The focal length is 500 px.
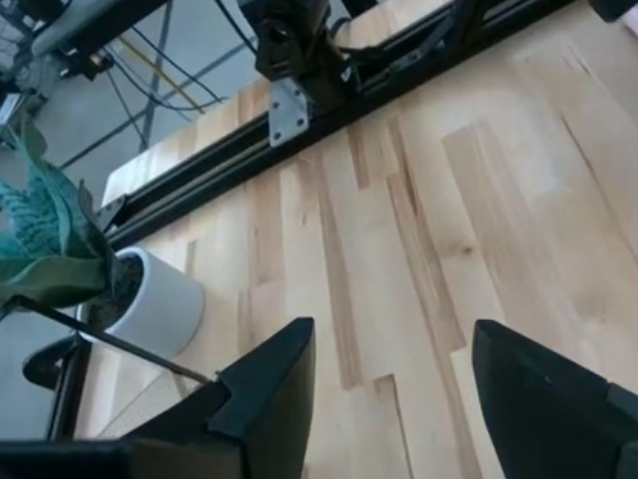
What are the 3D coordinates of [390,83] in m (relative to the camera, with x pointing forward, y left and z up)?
(0.495, -0.073, 0.156)

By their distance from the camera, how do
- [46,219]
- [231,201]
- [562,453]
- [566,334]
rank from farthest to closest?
[231,201] > [46,219] > [566,334] > [562,453]

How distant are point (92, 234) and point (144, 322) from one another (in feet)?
0.290

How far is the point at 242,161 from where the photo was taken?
1.863ft

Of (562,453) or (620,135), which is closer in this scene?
(562,453)

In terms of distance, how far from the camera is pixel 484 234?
1.209ft

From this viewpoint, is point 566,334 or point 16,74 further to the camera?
point 16,74

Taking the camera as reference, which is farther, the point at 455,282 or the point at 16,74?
the point at 16,74

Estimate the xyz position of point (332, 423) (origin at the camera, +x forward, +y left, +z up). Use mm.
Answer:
(359, -11, -134)

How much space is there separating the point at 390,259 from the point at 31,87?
14.839 ft

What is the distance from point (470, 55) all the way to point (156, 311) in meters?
0.382

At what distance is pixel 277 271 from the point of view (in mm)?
473

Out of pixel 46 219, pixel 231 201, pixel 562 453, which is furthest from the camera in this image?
pixel 231 201

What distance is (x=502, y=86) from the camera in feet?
1.427

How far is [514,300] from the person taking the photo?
1.081 feet

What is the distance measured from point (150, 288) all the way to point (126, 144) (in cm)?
269.9

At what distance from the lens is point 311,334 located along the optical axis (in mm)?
99

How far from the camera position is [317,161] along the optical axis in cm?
52.5

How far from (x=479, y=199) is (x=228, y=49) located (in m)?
2.634

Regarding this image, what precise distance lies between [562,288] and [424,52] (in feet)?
0.887

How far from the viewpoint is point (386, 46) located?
52.9cm

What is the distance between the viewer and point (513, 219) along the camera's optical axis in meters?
0.362

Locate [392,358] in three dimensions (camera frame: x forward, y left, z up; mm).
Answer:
(359, -54, -88)
